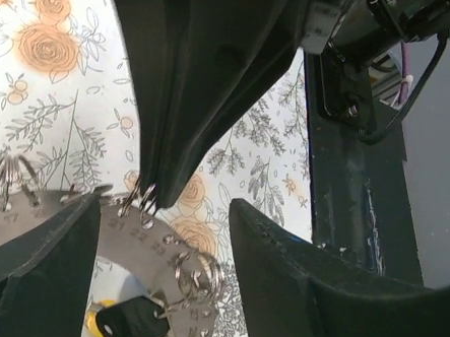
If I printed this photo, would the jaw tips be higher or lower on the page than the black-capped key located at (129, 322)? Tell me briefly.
In the photo, the jaw tips appear higher than the black-capped key located at (129, 322).

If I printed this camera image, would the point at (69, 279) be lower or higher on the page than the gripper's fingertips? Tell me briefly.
The point at (69, 279) is lower in the camera image.

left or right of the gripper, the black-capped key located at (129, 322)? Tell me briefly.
Easy: left.

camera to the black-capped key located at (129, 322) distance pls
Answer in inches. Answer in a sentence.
The camera is 7.0 inches from the black-capped key located at (129, 322).

